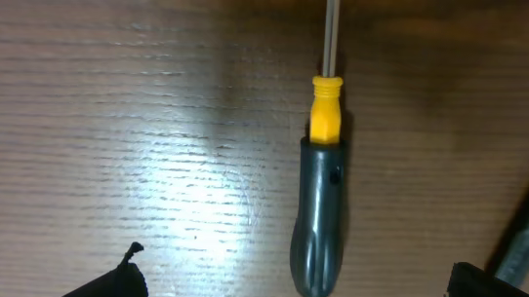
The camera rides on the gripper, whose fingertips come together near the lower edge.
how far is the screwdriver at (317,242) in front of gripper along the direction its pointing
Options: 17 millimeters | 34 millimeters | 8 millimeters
34 millimeters
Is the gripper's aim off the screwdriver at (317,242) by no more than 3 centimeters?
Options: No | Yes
Yes
